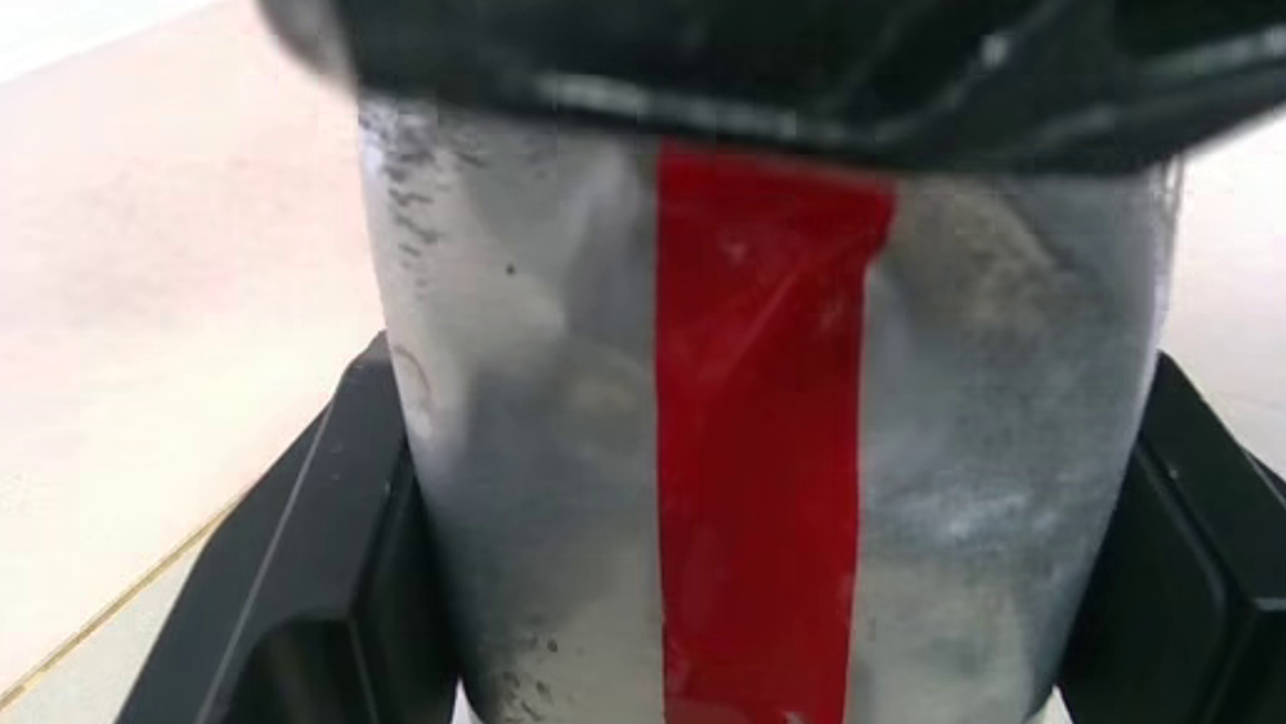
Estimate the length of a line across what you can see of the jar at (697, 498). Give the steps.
True size ≈ 4.4 cm
Edge pixels: (418, 475), (1100, 532)
Size in pixels = √((1100 − 418)² + (532 − 475)²) = 684 px
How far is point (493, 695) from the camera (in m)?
0.07
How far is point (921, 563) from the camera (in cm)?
6.0
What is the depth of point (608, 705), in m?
0.07
